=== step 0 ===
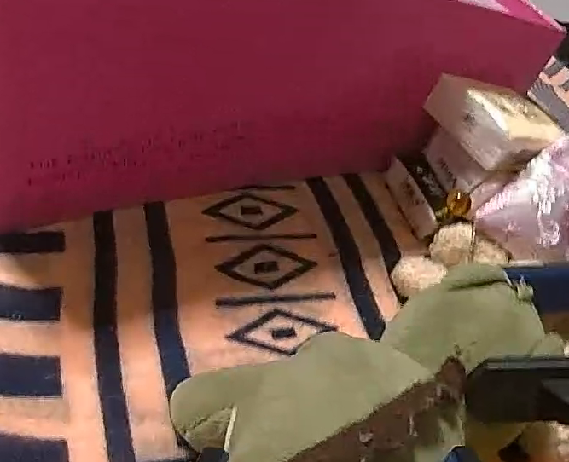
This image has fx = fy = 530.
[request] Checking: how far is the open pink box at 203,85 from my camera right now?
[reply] 17.7 cm
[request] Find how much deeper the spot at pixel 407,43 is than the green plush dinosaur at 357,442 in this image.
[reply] 9.0 cm
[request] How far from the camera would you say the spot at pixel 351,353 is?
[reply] 13.0 cm
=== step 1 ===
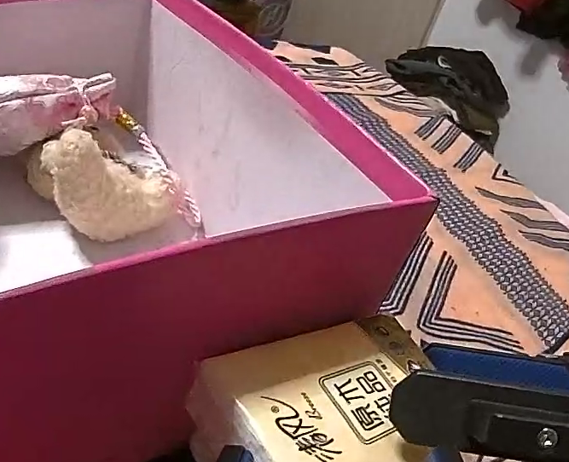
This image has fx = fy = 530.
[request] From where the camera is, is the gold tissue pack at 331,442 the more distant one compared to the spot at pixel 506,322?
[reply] no
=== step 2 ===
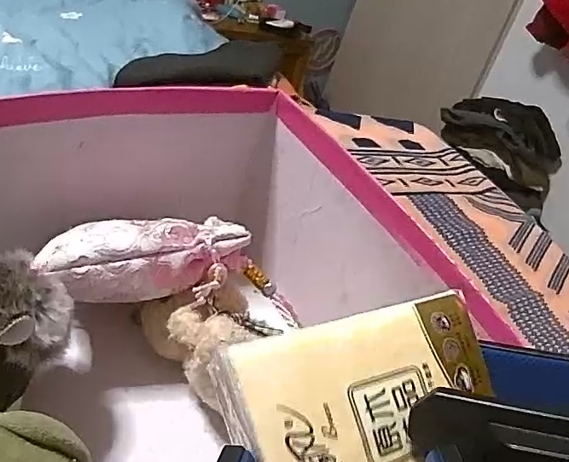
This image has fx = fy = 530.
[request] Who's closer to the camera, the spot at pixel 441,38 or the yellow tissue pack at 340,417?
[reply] the yellow tissue pack at 340,417
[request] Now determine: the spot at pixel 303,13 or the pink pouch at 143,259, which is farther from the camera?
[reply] the spot at pixel 303,13
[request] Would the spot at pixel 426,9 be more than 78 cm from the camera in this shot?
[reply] yes
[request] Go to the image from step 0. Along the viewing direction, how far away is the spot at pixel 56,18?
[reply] 13.4 cm
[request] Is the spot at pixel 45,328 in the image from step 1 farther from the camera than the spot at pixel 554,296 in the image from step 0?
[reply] no
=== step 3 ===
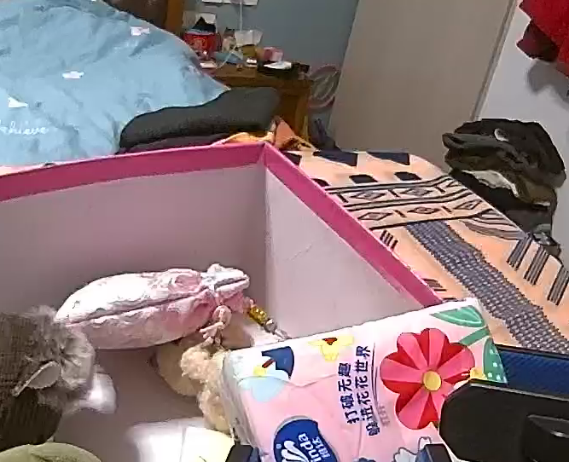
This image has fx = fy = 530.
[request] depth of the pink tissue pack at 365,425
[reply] 11.3 cm
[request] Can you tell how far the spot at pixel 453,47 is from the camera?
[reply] 179.5 cm
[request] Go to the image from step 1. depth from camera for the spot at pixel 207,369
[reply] 12.8 cm
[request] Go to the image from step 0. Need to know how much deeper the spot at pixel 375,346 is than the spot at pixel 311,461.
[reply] 3.0 cm
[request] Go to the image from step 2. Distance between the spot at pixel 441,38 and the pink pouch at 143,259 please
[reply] 189.6 cm
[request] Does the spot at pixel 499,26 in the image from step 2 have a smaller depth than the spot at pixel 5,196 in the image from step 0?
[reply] no
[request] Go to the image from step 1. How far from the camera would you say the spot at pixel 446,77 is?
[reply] 142.6 cm
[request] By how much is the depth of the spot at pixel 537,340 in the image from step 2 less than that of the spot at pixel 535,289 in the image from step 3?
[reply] 8.4 cm
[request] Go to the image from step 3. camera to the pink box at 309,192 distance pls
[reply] 26.0 cm
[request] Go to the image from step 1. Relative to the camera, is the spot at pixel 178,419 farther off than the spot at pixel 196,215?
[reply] no
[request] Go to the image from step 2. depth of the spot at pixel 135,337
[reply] 24.0 cm
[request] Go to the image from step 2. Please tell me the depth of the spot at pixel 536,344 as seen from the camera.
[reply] 32.4 cm
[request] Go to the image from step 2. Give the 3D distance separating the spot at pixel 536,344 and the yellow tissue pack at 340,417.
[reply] 26.3 cm
